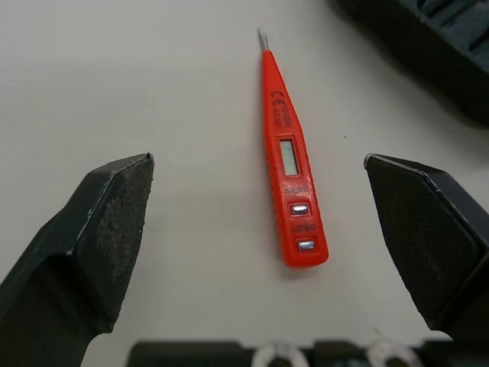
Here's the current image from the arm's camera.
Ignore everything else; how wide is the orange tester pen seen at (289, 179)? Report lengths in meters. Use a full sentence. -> The orange tester pen seen at (289, 179) is approximately 0.019 m in width.
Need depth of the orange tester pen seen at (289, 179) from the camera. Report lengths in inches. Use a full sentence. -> The camera sees the orange tester pen seen at (289, 179) at a depth of 5.2 in.
